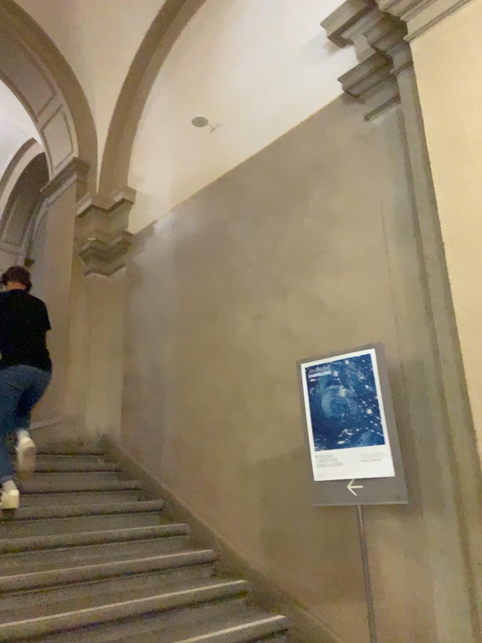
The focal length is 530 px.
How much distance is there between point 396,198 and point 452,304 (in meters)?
0.90

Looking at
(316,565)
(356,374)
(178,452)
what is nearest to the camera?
(356,374)

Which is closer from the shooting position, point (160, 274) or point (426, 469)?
point (426, 469)

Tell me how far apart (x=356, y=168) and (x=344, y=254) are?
54 centimetres

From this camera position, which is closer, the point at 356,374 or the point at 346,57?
the point at 356,374

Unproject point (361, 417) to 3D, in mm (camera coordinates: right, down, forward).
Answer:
(572, 465, 2557)

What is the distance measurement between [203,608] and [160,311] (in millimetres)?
2393

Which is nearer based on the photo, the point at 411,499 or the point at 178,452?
the point at 411,499

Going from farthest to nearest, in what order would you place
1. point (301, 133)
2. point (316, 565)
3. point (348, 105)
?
point (301, 133)
point (348, 105)
point (316, 565)

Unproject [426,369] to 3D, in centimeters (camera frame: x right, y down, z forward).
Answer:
(92, 25, 266)

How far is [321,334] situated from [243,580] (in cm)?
161

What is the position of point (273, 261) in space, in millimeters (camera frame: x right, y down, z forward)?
(219, -404, 3695)

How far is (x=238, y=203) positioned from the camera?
4.11m

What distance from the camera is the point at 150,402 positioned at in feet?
14.8

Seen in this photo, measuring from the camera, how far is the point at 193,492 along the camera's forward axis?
3910 mm

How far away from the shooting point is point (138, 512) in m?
3.81

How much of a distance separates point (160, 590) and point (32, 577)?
2.32ft

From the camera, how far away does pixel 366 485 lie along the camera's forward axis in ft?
8.14

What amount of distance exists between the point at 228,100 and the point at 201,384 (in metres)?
2.36

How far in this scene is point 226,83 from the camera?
4539 millimetres

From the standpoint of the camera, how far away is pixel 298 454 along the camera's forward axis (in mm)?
3189

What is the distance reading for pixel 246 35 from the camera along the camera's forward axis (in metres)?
4.48

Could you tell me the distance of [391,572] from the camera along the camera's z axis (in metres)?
2.62
